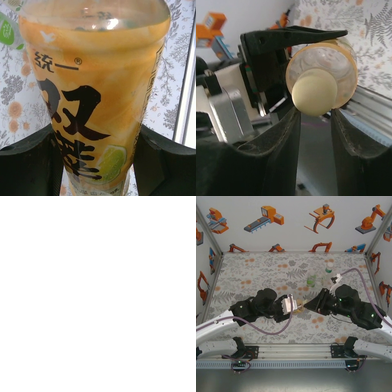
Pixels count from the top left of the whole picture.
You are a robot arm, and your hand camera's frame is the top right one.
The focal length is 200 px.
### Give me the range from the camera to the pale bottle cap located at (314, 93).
13.1cm

